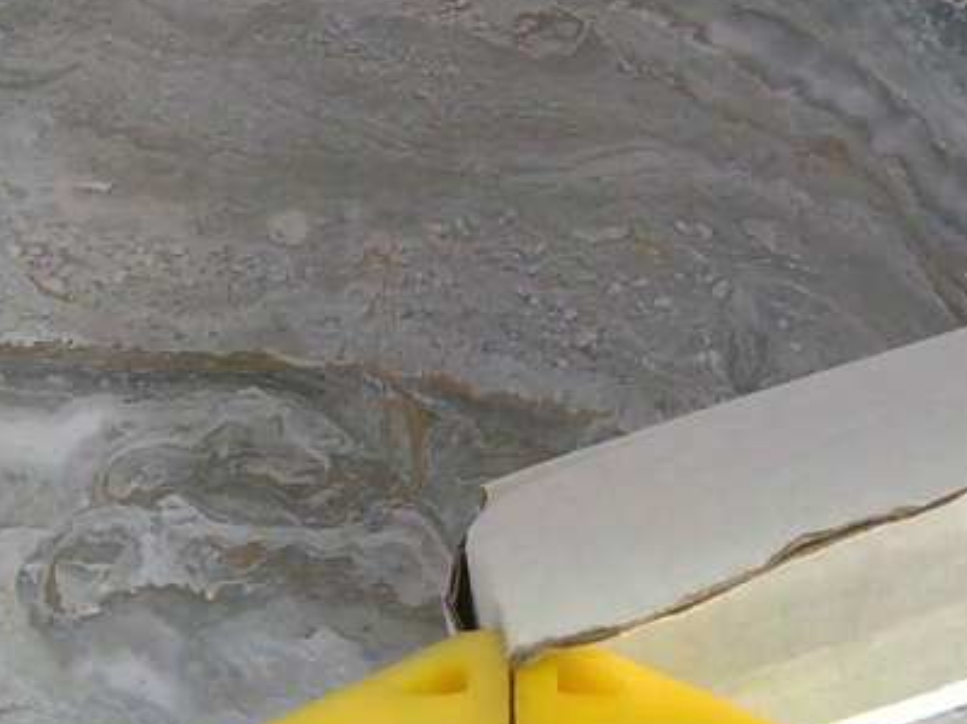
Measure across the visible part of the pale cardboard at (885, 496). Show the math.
Physical span: about 3.9 cm
Edge pixels: (845, 368), (950, 706)
Span in pixels = sqrt((950 - 845)^2 + (706 - 368)^2) = 354 px
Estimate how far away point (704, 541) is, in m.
0.093
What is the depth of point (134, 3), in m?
0.272
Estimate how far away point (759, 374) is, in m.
0.243
